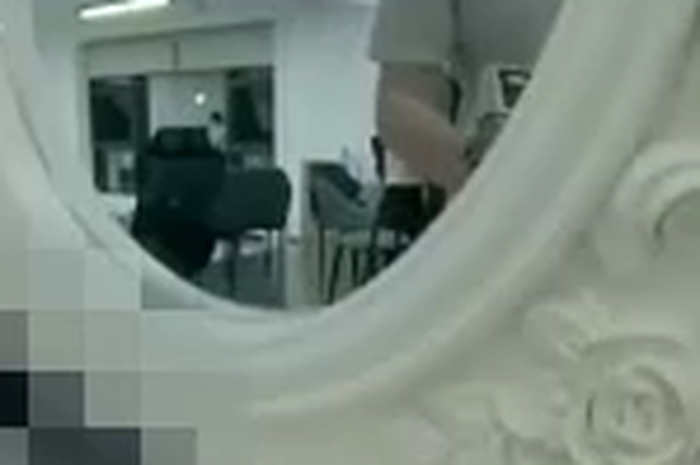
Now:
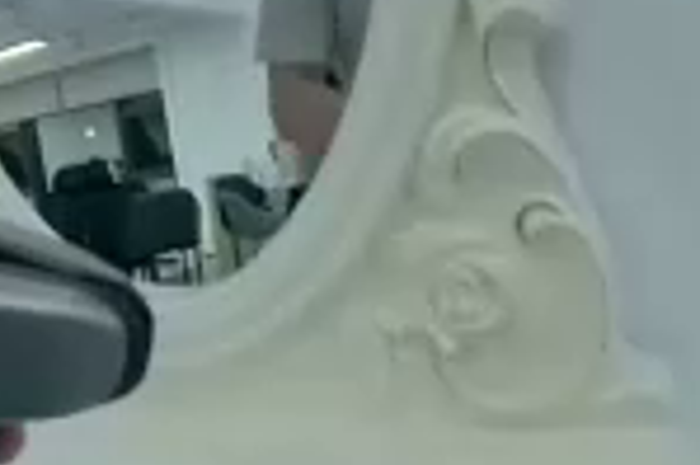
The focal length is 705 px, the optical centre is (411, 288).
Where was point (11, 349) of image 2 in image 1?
moved
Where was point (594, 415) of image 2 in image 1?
out of view
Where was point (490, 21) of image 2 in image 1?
out of view
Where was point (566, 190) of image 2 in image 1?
out of view
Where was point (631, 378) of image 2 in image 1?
out of view
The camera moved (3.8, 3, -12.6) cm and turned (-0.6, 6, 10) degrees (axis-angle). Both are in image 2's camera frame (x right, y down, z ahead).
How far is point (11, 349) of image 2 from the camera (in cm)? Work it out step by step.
In image 1: it moved, so can't triangulate
Depth ≈ 11.9 cm
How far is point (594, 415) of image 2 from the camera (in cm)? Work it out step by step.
In image 1: out of view, so can't triangulate
Depth ≈ 42.8 cm
